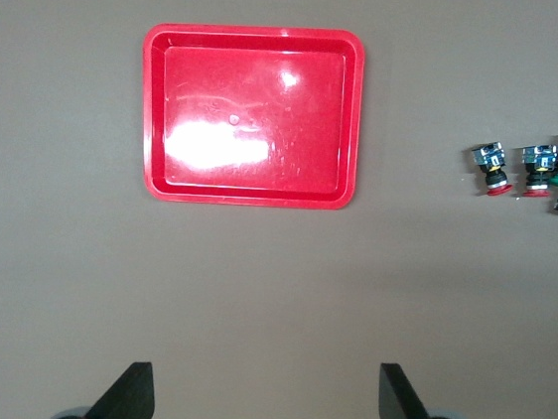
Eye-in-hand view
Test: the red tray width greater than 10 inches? yes
